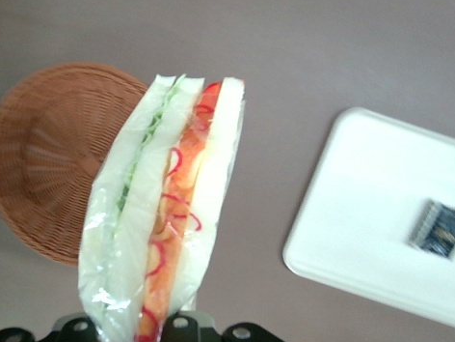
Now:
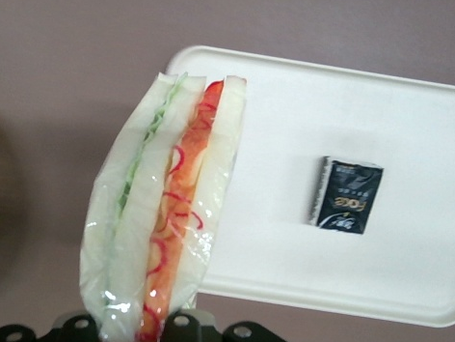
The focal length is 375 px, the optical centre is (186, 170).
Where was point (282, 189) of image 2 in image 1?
[396, 217]
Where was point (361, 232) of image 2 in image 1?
[452, 259]
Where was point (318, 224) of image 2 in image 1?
[418, 245]
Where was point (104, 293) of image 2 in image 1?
moved
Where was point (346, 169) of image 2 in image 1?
[450, 213]
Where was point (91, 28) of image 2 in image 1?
[287, 80]
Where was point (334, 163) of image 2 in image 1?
[441, 206]
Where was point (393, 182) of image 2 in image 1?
out of view
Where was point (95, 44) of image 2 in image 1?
[287, 92]
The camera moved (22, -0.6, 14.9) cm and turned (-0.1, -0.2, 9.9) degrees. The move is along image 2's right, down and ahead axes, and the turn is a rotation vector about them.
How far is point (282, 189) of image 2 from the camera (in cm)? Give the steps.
Match in image 1: (396, 217)
Lens distortion: small
Without the rotation = (396, 217) rotated by (0.1, 0.2, -9.9) degrees = (403, 179)
Parallax in x = 403 - 282 = 121 px
Pixels from centre = 403 - 186 = 217 px
Depth = (focal length * move right - pixels from centre * move ahead) / parallax = (375 * 22 - 217 * 14.9) / 121 = (8250 - 3233.3) / 121 = 5016.7 / 121 = 41.5 cm
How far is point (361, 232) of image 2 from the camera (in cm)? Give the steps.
Match in image 1: (452, 259)
Lens distortion: small
Without the rotation = (452, 259) rotated by (0.1, 0.2, -9.9) degrees = (465, 211)
Parallax in x = 465 - 361 = 104 px
Pixels from centre = 465 - 186 = 279 px
Depth = (focal length * move right - pixels from centre * move ahead) / parallax = (375 * 22 - 279 * 14.9) / 104 = (8250 - 4157.1) / 104 = 4092.9 / 104 = 39.4 cm
